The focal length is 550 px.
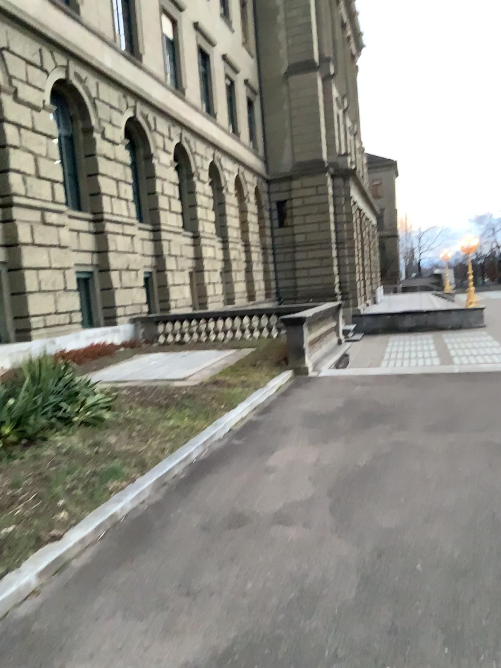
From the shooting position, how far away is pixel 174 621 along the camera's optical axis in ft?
8.68

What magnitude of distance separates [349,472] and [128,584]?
2211 millimetres

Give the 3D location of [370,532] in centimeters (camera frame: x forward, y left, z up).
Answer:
(344, -75, -128)

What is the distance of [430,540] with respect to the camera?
3287 millimetres

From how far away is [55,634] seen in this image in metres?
2.59

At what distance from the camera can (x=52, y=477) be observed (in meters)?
4.45

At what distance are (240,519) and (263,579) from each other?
836 millimetres

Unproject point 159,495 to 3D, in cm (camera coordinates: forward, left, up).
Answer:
(437, 71, -133)

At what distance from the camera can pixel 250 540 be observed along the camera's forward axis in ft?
11.3

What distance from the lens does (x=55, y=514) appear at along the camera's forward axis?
383 centimetres

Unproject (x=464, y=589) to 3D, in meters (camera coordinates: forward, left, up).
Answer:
(2.76, -1.07, -1.31)

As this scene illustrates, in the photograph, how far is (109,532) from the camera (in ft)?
12.2

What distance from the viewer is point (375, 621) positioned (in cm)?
255

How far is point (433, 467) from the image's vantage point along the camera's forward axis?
4.58 metres
